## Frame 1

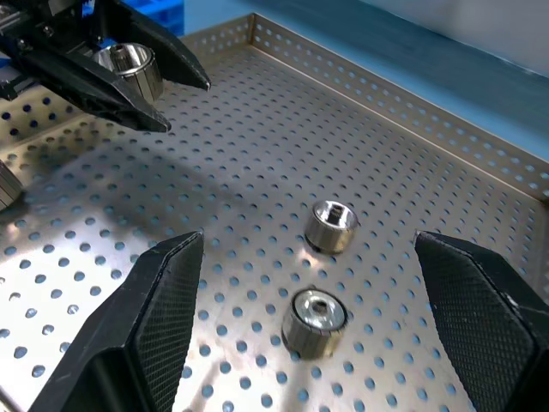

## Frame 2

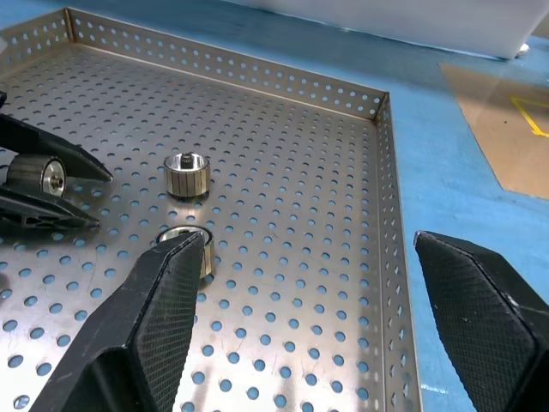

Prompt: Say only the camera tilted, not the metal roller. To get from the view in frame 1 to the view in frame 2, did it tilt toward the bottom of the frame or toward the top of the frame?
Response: toward the bottom of the frame

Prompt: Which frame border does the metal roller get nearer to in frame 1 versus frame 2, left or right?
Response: right

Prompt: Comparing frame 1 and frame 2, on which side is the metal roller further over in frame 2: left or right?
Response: left

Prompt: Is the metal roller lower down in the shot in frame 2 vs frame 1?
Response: no

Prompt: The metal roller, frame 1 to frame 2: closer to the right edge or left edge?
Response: left edge

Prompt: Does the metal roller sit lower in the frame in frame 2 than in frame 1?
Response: no

